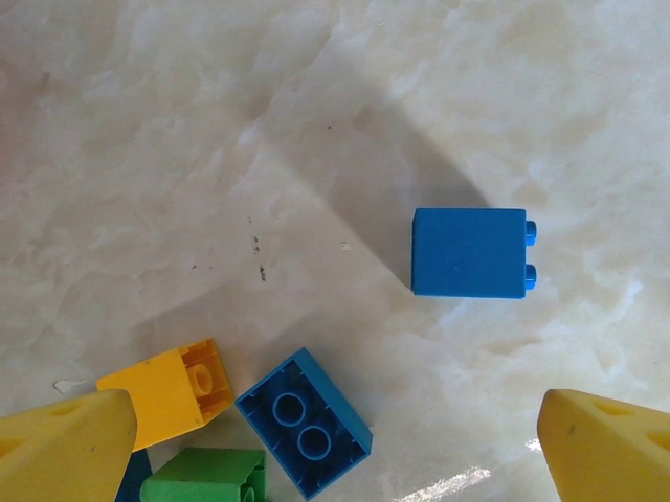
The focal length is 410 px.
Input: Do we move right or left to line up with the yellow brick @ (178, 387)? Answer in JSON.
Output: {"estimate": "left"}
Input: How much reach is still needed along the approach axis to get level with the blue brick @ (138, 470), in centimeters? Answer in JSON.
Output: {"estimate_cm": 5.5}
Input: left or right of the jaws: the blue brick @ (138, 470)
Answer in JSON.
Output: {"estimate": "left"}
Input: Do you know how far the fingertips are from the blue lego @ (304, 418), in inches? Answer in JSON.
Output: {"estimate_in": 3.0}
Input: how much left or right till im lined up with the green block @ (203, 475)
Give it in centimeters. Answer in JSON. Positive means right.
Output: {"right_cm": -5.2}
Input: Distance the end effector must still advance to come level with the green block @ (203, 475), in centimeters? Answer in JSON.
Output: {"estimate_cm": 3.9}
